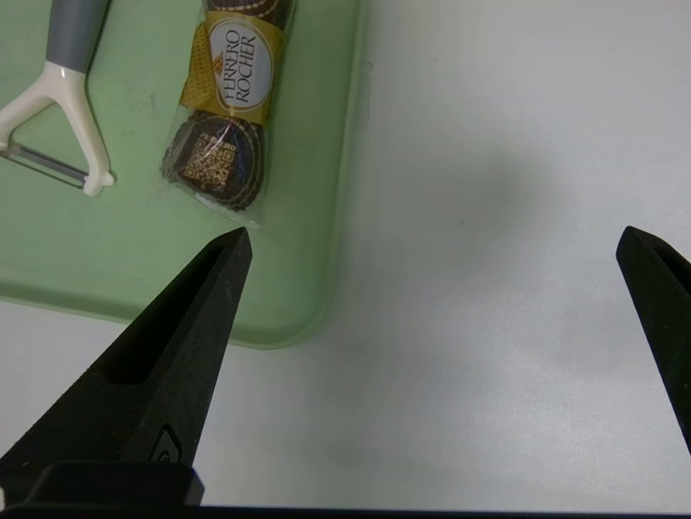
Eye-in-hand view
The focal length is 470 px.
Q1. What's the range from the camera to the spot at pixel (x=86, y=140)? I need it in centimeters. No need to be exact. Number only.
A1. 25

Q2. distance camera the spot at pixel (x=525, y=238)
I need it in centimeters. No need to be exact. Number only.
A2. 21

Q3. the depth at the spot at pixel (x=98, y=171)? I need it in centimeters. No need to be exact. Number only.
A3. 26

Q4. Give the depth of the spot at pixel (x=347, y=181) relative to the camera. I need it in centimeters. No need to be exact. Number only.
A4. 23

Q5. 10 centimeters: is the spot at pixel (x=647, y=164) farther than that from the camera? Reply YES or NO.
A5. YES.

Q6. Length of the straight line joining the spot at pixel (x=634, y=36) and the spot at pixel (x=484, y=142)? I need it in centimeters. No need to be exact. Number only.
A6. 8

